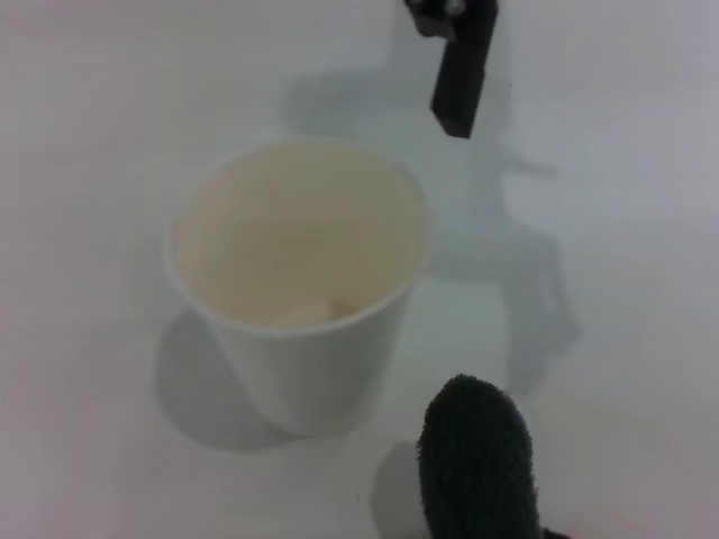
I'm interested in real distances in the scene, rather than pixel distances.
Based on this photo, what's the distance between pixel [220, 438] and pixel [366, 344]?

80 mm

Give me the depth of pixel [409, 401].

239 mm

Depth to pixel [72, 466], please.

228 mm

Nearer to camera: pixel [375, 73], or pixel [276, 245]?

pixel [276, 245]

